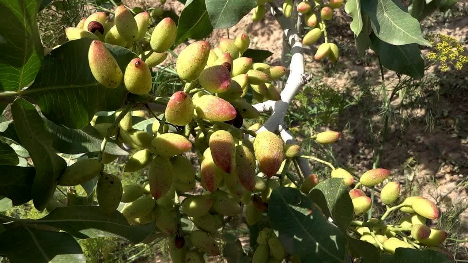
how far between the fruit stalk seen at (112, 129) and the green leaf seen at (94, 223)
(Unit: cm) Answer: 4.7cm
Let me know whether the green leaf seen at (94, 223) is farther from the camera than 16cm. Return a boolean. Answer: true
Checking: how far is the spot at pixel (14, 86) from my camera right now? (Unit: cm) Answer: 28.5cm
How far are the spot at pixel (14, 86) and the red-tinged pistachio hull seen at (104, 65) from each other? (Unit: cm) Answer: 4.3cm
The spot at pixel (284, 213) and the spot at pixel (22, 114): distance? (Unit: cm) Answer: 14.8cm
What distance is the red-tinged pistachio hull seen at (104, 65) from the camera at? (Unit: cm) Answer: 27.8cm
